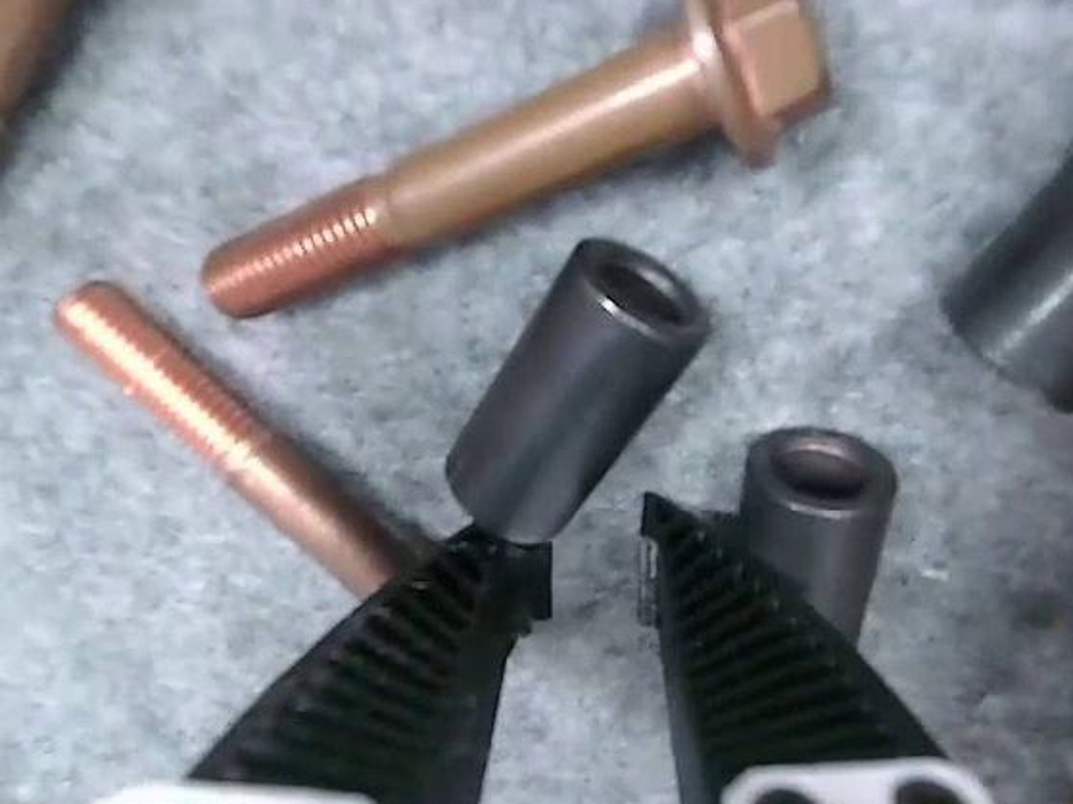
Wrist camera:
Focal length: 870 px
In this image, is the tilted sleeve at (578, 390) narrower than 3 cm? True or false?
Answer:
True
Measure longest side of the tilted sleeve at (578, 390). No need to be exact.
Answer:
4 cm
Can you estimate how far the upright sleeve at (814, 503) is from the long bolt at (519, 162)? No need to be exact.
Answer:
5 cm
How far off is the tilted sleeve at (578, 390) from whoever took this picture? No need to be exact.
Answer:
9 cm
